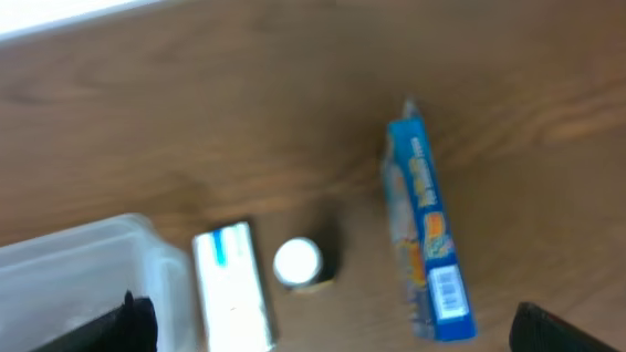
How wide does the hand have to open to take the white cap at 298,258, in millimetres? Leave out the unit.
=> 33
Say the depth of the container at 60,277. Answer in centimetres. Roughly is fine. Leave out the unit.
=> 38
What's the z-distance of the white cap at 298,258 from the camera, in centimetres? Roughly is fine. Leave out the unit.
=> 26
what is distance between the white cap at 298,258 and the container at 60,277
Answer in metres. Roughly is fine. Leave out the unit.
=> 0.30
